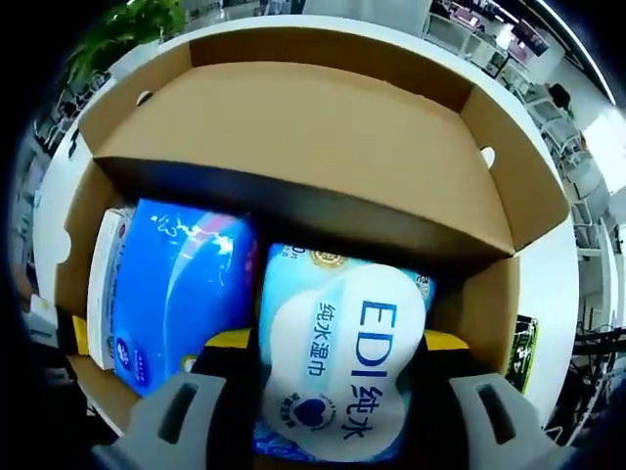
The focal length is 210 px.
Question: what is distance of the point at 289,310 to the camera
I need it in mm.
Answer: around 82mm

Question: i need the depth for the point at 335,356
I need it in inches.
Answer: around 3.1in

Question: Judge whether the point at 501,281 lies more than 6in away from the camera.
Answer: no

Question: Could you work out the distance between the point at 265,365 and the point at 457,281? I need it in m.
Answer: around 0.110m

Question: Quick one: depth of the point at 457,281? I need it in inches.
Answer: around 4.0in

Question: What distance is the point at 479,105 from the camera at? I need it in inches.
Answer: around 4.4in

